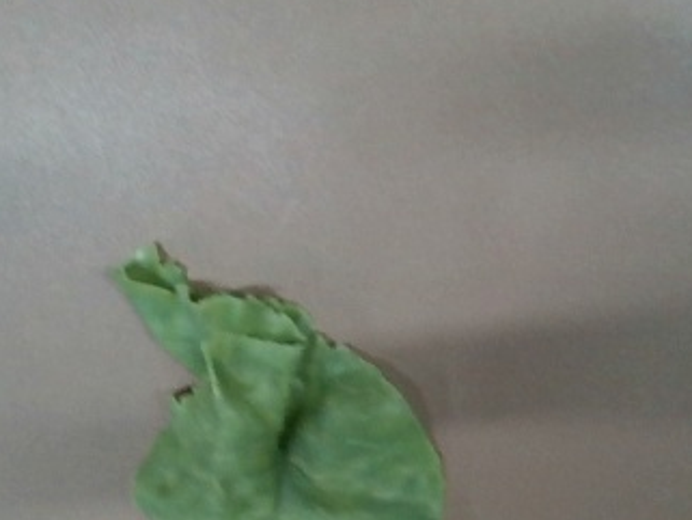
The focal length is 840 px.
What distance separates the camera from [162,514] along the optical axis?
0.941 feet

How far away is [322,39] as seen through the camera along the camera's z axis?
260 mm

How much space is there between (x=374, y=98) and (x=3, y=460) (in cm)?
18.1

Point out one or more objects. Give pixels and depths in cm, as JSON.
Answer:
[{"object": "lettuce", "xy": [287, 469], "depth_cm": 27.6}]

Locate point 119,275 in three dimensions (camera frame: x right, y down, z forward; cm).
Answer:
(-7.4, 0.5, 27.5)

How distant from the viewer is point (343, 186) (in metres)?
0.267

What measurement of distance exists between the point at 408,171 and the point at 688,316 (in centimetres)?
10.1

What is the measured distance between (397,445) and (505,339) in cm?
5.0

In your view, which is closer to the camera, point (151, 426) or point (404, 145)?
point (404, 145)

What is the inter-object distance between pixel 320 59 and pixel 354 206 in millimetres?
46

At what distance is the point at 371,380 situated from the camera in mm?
271

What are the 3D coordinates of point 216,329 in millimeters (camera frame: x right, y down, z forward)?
(-42, 22, 269)

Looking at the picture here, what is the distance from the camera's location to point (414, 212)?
267mm

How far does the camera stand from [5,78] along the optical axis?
0.269 meters

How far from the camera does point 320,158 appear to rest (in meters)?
0.266

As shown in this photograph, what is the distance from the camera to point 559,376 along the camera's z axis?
0.893 feet

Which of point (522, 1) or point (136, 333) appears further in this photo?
point (136, 333)
